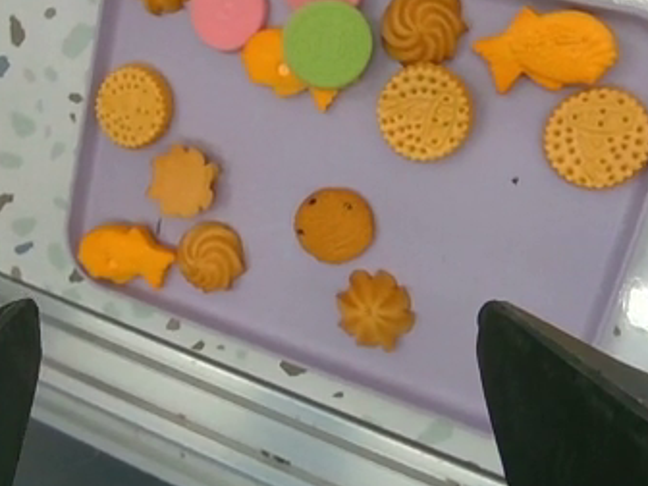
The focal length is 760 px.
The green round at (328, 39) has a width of 0.04 metres.
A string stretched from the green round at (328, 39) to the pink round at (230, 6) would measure 0.06 metres.
